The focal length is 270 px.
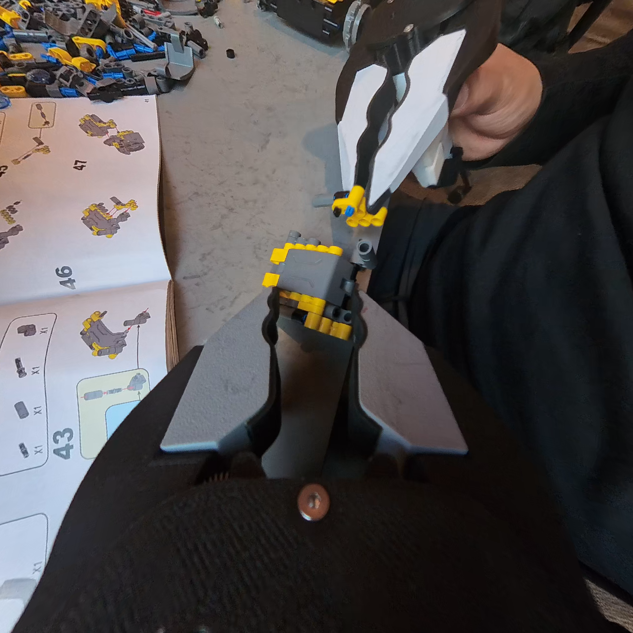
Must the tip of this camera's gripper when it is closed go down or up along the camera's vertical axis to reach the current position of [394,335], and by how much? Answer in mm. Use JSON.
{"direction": "down", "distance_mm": 22}

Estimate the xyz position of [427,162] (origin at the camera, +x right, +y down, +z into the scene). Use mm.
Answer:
(69, -95, 164)

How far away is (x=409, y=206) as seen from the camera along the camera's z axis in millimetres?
337

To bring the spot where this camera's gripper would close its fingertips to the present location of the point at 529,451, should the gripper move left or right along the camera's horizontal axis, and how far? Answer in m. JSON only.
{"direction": "right", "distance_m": 0.137}

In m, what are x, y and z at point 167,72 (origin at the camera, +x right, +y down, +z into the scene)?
(-0.121, -0.199, 0.216)

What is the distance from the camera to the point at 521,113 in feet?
0.62

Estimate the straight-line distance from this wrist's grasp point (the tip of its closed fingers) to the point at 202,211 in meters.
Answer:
0.10

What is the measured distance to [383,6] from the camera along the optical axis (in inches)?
6.91

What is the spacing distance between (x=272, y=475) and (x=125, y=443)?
0.277 ft

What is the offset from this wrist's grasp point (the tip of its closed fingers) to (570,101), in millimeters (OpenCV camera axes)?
(199, -153, 55)

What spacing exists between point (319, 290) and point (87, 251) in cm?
13.1

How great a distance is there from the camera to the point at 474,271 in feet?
0.72

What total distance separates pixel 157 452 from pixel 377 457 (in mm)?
51

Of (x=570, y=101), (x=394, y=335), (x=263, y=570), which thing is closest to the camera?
(x=263, y=570)

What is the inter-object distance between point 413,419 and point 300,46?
371mm

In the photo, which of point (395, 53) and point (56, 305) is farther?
point (395, 53)

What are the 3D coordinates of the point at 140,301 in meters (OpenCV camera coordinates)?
(-0.094, -0.008, 0.143)

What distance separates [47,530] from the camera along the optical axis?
10.7cm

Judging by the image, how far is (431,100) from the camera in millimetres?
136

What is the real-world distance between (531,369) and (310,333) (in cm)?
14.1

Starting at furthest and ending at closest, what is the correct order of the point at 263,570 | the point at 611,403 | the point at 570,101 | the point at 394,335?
1. the point at 570,101
2. the point at 611,403
3. the point at 394,335
4. the point at 263,570

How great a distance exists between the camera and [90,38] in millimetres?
228

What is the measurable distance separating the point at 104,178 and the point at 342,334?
187 mm

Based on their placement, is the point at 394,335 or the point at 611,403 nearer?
the point at 394,335

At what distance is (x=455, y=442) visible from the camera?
64 millimetres

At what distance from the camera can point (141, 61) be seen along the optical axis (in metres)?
0.24

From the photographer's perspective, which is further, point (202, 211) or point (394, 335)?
point (202, 211)
